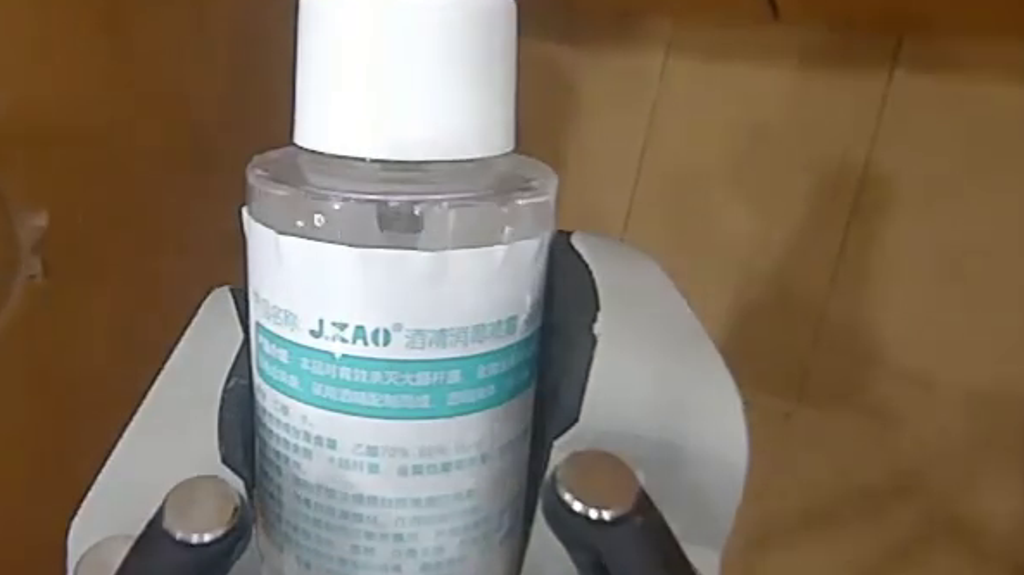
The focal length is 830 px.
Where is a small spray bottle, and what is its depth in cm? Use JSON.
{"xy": [404, 228], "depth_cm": 9.1}
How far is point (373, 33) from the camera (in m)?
0.091
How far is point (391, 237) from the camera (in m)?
0.091
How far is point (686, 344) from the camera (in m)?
0.093
